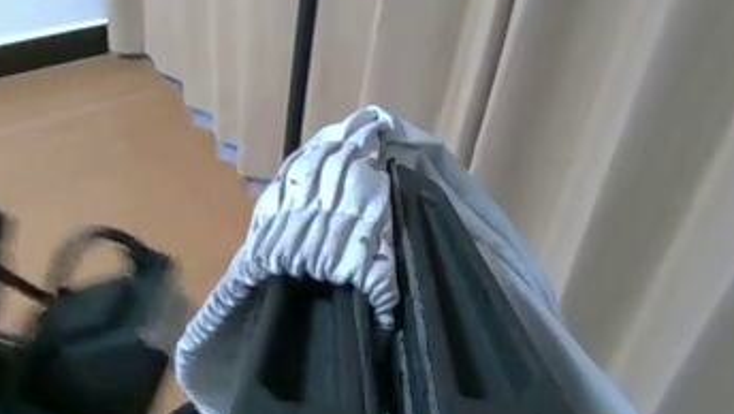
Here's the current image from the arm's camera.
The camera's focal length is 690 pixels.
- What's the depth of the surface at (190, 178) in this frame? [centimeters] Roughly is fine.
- 152 centimeters
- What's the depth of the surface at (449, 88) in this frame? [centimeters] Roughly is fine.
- 98 centimeters
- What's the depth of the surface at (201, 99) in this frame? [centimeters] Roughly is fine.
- 153 centimeters
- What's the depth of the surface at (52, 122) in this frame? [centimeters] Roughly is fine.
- 164 centimeters
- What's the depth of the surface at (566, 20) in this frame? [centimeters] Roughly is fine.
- 80 centimeters
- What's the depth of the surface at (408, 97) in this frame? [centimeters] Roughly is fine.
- 101 centimeters
